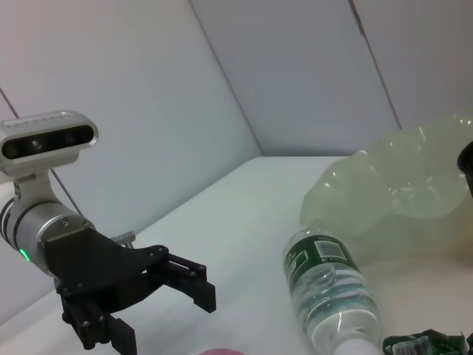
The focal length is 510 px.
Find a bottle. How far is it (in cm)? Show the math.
Location: (335, 307)
Edges: (304, 331), (371, 291)
Size in the image = sqrt((371 - 304)^2 + (331 - 291)^2) = 78 px
Real size ≈ 5.7 cm
Depth = focal length * real size / size in the image = 510 * 5.7 / 78 = 37.3 cm
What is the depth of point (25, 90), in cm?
81.6
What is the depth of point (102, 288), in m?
0.360
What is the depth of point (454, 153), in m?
0.537
